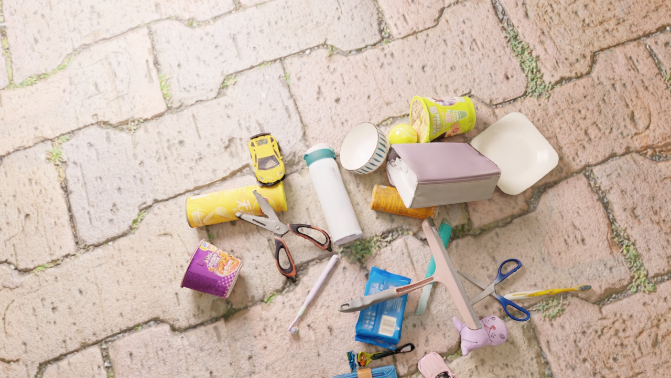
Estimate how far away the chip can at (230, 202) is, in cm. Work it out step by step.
Edge pixels: (186, 213), (285, 195)
True size across the line of sight ≈ 22.1 cm
Size in pixels = sqrt((285 - 186)^2 + (213 - 195)^2) = 101 px
Focal length ≈ 480 px
Distance = focal length * true size / size in pixels = 480 * 22.1 / 101 = 105.0 cm
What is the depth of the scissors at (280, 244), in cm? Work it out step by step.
Edge pixels: (238, 212), (295, 281)
True size across the line of sight ≈ 19.0 cm
Size in pixels = sqrt((295 - 238)^2 + (281 - 212)^2) = 89 px
Distance = focal length * true size / size in pixels = 480 * 19.0 / 89 = 102.5 cm
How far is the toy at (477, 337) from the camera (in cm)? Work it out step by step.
Edge pixels: (454, 327), (506, 327)
True size across the line of sight ≈ 10.8 cm
Size in pixels = 506 - 454 = 52 px
Distance = focal length * true size / size in pixels = 480 * 10.8 / 52 = 99.7 cm
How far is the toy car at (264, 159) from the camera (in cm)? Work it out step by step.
Edge pixels: (260, 133), (273, 185)
True size across the line of sight ≈ 11.9 cm
Size in pixels = sqrt((273 - 260)^2 + (185 - 133)^2) = 54 px
Distance = focal length * true size / size in pixels = 480 * 11.9 / 54 = 105.8 cm
